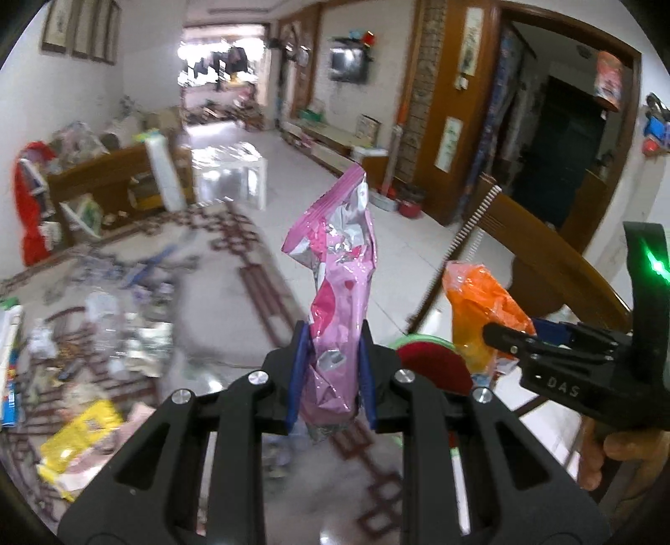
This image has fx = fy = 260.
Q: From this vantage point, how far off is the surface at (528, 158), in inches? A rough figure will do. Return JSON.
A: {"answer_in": 99}
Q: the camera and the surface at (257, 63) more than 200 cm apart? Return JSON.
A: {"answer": true}
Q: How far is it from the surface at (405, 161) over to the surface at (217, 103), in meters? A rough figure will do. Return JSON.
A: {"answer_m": 4.42}
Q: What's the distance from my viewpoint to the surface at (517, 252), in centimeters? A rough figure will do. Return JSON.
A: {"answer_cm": 39}
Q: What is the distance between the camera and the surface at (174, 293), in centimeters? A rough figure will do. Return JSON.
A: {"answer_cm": 38}
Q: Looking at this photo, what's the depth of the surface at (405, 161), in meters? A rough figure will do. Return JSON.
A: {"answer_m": 2.27}
